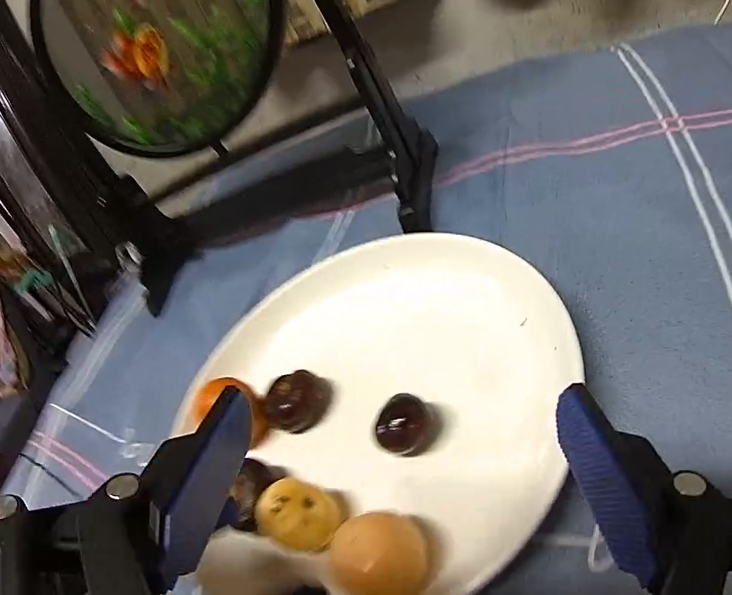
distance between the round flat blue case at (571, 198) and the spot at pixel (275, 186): Can't see any round flat blue case
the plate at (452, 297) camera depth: 11.0 inches
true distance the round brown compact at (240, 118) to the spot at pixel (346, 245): Round brown compact not visible
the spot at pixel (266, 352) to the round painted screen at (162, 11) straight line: 12.2 inches
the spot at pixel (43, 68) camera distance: 14.7 inches
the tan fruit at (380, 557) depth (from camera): 6.5 inches
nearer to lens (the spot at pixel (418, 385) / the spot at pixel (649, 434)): The spot at pixel (649, 434)
